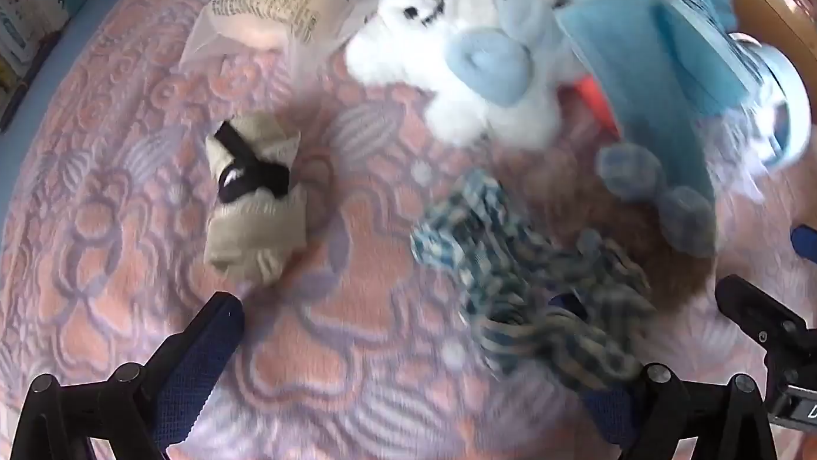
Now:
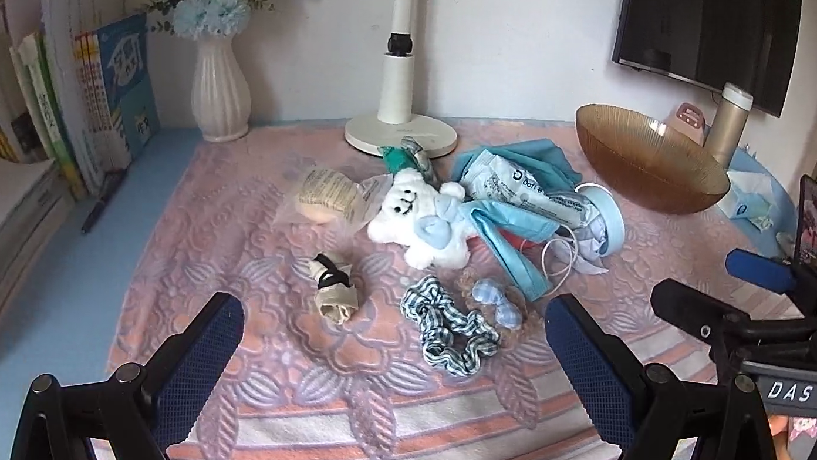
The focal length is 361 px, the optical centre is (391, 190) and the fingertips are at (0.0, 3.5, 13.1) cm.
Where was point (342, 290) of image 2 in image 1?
[260, 211]
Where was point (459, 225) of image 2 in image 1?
[550, 57]
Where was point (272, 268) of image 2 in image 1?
[168, 149]
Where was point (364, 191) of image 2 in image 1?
out of view
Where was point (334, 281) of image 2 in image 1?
[248, 186]
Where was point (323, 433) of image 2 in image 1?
out of view
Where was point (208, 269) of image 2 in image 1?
[85, 163]
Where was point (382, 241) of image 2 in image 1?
[376, 80]
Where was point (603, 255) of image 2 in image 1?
[771, 170]
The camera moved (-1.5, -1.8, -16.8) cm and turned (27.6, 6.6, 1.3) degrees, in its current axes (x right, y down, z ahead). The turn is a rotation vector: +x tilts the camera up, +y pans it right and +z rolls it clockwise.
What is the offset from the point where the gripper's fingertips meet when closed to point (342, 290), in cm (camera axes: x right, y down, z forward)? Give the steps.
Match in image 1: (260, 211)
Lens distortion: small
Without the rotation = (260, 211) rotated by (-27.6, -6.6, -1.3) degrees = (185, 418)
Shift in x = 185 − 342 = -157 px
Pixels from centre = 185 − 391 = -206 px
Depth = (focal length × move right − pixels from centre × move ahead) / shift = (361 × (-1.5) − (-206) × (-16.8)) / (-157) = (-541.5 − 3460.8) / (-157) = -4002.3 / (-157) = 25.5 cm
Right of the camera ≈ -3.6 cm
Down from the camera ≈ 7.2 cm
From the fingertips = (right, down, depth) − fingertips = (-3.6, 7.2, 25.5) − (0.0, 3.5, 13.1) = (-3.6, 3.7, 12.4) cm
Is that point where the fingertips would close? no
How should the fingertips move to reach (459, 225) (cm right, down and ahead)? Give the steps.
Match in image 1: (550, 57)
Lens distortion: too large to triangulate
Depth by eye ≈ 30.2 cm
Right of the camera = (x − centre x) × depth / focal length = (459 − 391) × 30.2 / 361 = 5.7 cm
Down from the camera = (y − centre y) × depth / focal length = (225 − 190) × 30.2 / 361 = 2.9 cm
From the fingertips = (right, down, depth) − fingertips = (5.7, 2.9, 30.2) − (0.0, 3.5, 13.1) = (5.7, -0.6, 17.1) cm
Is that point where the fingertips would close? no
